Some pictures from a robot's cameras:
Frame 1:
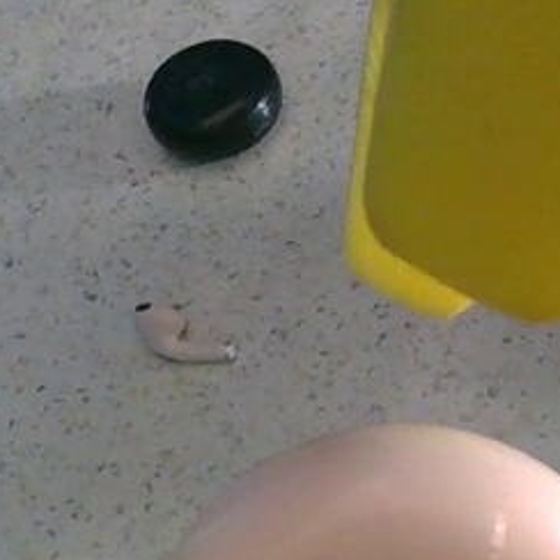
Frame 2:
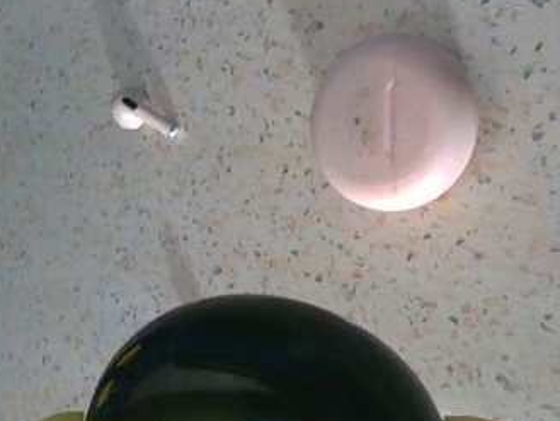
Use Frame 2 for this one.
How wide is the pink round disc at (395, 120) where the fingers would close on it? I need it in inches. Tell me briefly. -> 1.9 in wide.
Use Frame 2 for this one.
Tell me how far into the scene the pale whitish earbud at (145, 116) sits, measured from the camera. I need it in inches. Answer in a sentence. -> It's 10.1 in away.
